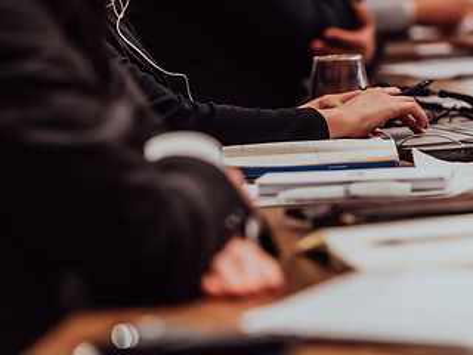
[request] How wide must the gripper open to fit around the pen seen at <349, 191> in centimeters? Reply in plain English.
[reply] 1 cm, roughly.
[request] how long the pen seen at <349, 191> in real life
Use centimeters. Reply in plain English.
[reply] I'd put the pen seen at <349, 191> at 12 cm.
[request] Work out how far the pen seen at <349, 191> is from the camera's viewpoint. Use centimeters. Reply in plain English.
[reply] I'd say 109 cm.
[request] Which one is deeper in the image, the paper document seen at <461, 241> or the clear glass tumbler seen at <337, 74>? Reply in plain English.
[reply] The clear glass tumbler, I'd say.
